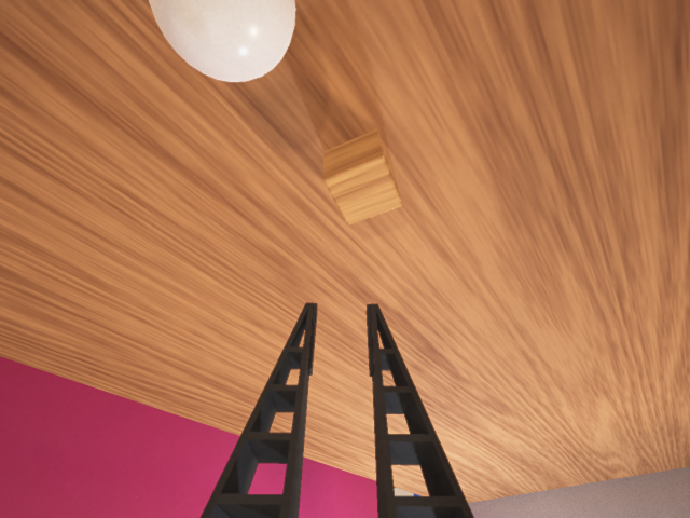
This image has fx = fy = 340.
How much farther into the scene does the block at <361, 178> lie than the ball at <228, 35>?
~46mm
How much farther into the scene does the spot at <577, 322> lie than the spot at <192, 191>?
~88mm
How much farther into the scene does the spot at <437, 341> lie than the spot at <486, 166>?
~106mm
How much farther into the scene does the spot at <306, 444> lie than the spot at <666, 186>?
~253mm
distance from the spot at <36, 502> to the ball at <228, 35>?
~538mm
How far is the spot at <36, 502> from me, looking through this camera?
~374mm
